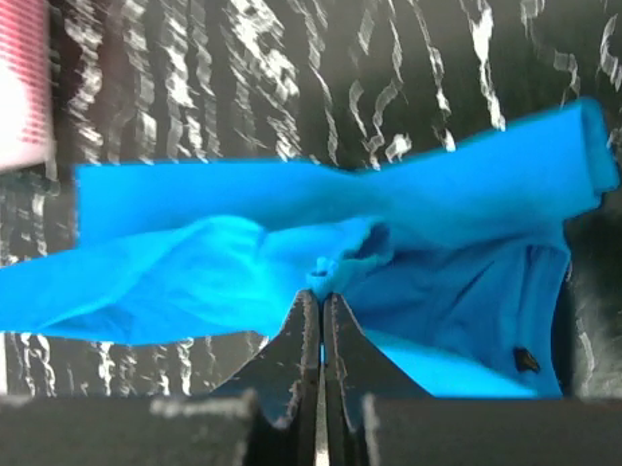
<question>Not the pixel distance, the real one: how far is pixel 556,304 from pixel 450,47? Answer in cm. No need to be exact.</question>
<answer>approx 21 cm</answer>
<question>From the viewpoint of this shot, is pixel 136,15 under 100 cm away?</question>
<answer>yes</answer>
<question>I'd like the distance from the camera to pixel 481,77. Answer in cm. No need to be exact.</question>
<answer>About 39 cm from the camera.</answer>
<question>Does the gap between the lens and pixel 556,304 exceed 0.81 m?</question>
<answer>no</answer>
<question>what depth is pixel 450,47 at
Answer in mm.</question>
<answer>Somewhere near 401 mm.</answer>
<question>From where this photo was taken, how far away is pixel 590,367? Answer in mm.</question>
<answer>346 mm from the camera.</answer>
